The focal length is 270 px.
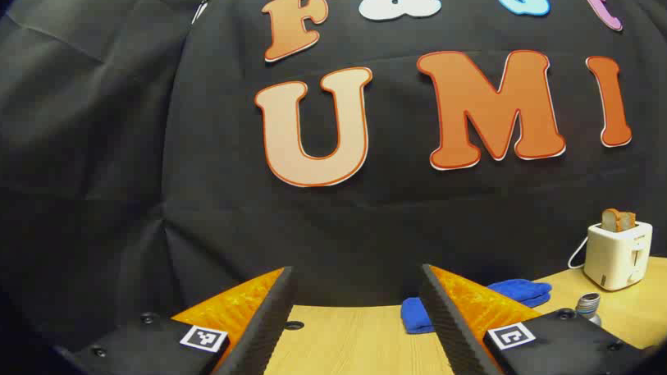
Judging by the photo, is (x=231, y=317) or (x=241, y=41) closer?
(x=231, y=317)

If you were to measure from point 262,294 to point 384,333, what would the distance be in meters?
0.517

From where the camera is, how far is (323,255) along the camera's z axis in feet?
2.233

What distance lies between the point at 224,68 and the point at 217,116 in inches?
7.47

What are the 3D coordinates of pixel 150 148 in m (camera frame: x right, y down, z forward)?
(-0.543, -0.110, 0.632)

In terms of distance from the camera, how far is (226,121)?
2.303 feet

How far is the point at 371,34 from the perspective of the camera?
0.607 meters

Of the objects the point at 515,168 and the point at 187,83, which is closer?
the point at 515,168

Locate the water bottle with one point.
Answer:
(588, 304)

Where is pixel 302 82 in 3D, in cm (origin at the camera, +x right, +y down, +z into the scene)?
(-8.9, -32.1, 65.7)

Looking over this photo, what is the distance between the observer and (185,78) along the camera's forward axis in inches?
27.95

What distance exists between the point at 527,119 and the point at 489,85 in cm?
13.6

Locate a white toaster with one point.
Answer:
(619, 255)

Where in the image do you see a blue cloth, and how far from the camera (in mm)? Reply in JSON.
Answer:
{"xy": [519, 290], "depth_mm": 454}

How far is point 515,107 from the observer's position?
495mm

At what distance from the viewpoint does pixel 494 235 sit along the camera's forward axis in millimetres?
561

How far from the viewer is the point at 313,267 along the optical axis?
0.689 m

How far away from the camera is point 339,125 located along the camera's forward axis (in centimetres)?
63.9

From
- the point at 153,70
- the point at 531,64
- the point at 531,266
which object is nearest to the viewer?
the point at 531,64

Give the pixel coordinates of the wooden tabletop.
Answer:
(333, 367)

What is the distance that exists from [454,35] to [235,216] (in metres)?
0.834
